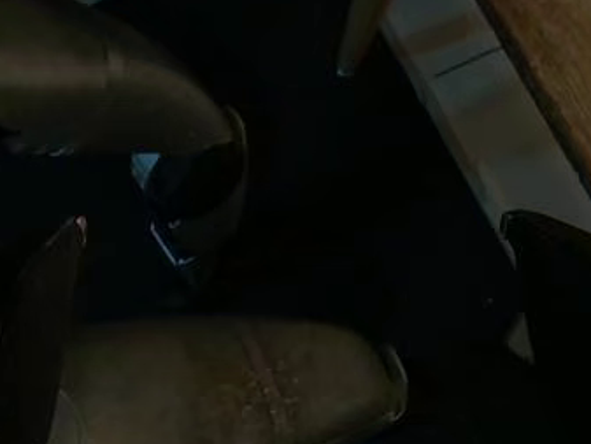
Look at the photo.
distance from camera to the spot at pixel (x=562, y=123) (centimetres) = 16
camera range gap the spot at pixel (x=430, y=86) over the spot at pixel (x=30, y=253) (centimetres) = 80
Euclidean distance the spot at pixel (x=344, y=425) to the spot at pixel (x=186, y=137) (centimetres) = 22
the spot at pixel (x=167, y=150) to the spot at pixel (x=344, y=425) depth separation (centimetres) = 11
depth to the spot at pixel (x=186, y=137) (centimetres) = 50
